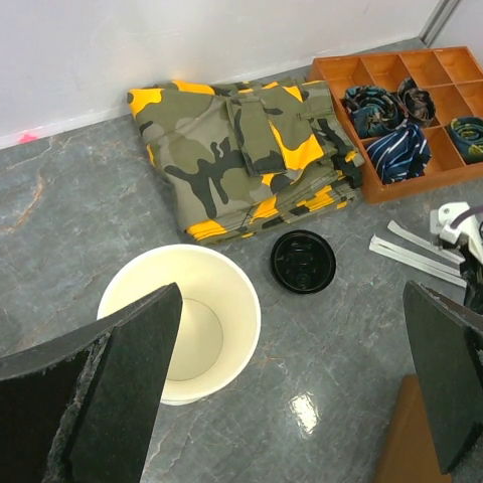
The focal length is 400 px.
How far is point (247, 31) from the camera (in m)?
0.585
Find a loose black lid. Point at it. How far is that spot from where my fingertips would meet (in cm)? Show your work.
Where the fingertips would meet: at (291, 292), depth ~ 14.9 cm
Loose black lid: at (303, 263), depth ~ 53.8 cm
Ahead = object depth - fingertip depth = 53.8 - 14.9 = 38.9 cm
Right of the fingertips ~ 1.2 cm
Down from the fingertips ~ 0.9 cm
Total distance = sqrt(ahead**2 + right**2 + down**2) = sqrt(38.9**2 + 1.2**2 + 0.9**2) = 38.9 cm
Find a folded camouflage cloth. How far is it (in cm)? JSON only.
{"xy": [250, 151], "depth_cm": 55.1}
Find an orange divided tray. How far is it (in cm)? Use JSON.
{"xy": [421, 182], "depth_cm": 61.4}
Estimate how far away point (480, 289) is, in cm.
47.8
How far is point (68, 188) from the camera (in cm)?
50.7
